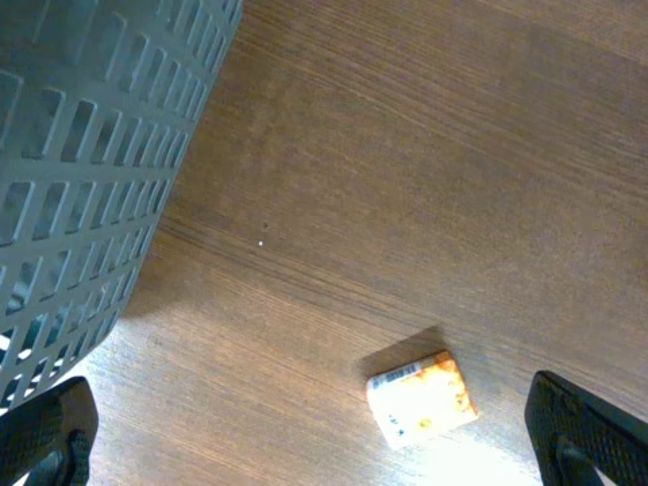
Operator: Calculate the end-effector-frame translation, excluding approach, that aligns the gripper with the grey slatted basket located at x=45, y=92. [centimetres] Leave out the unit. Positive means left and up.
Robot: (+9.3, +5.3)
Operator: Is the gripper going to be short of the grey slatted basket located at x=45, y=92 even after moving 4 cm in the direction it points?
Robot: yes
